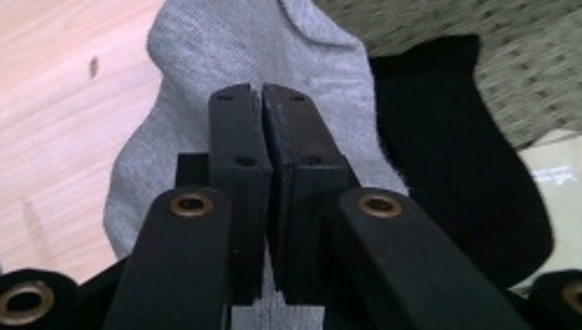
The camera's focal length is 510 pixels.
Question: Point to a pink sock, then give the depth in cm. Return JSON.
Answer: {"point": null, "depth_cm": null}

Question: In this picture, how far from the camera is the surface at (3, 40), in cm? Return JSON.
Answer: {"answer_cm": 33.9}

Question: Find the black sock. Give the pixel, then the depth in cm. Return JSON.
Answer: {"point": [454, 165], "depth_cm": 30.6}

